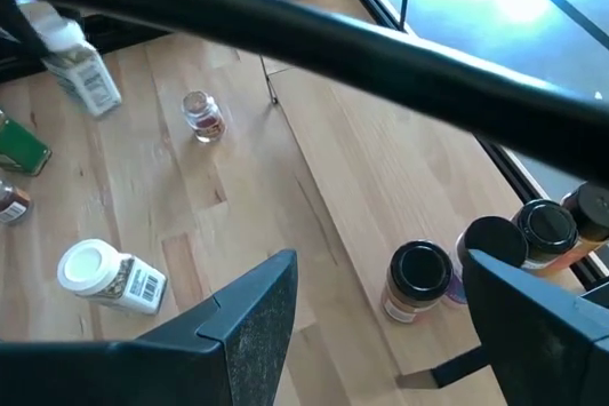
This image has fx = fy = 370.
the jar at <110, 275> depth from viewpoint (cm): 31
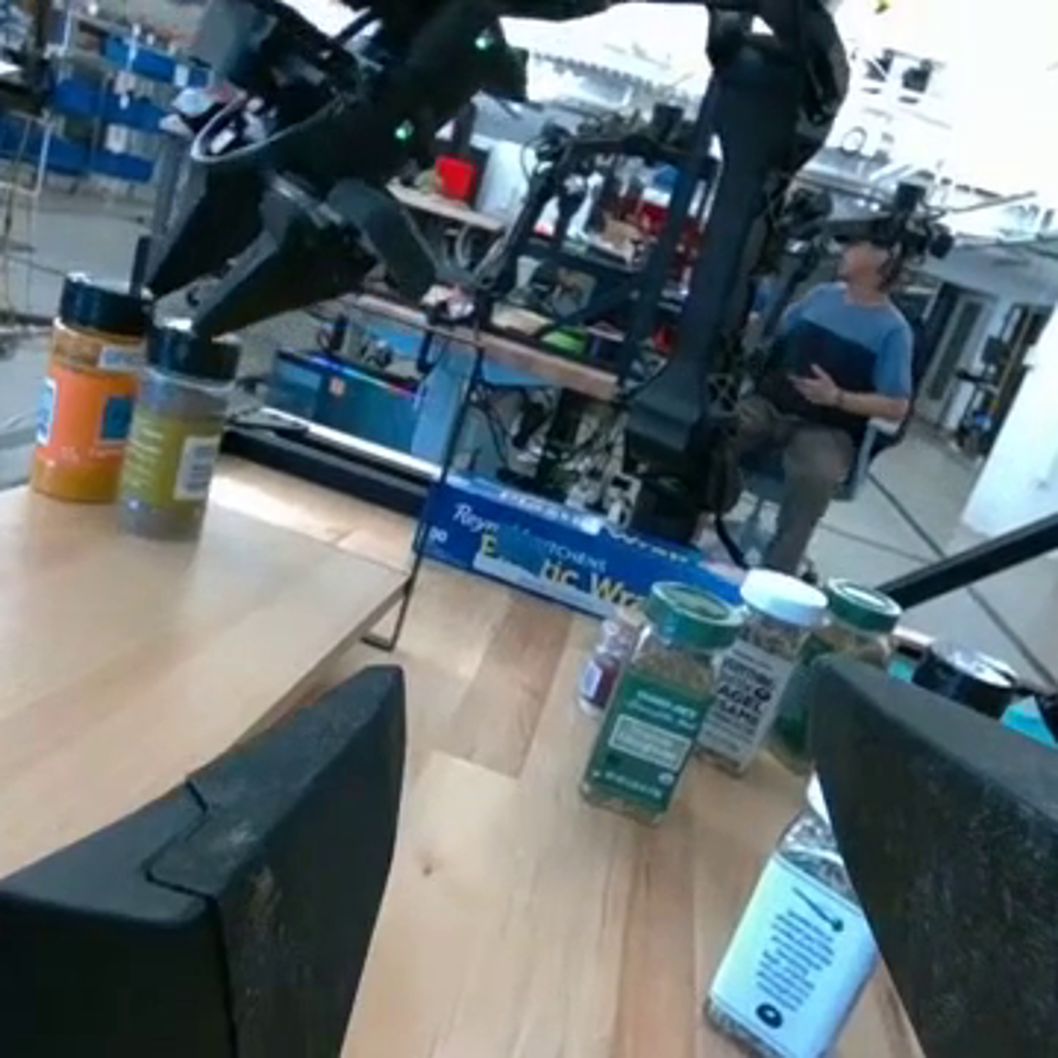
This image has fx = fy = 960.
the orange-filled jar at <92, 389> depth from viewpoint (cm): 47
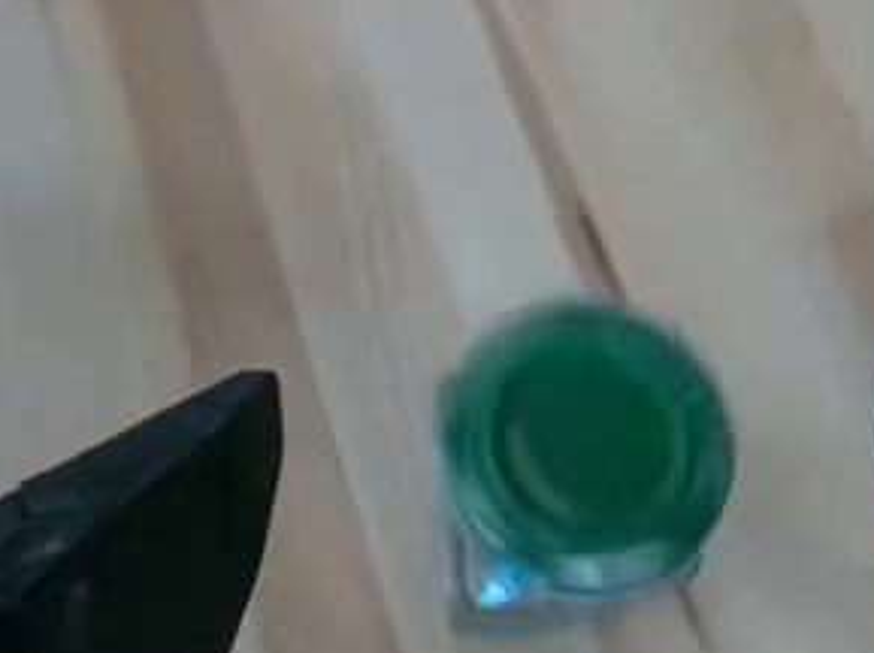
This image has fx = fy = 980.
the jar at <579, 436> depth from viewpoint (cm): 15
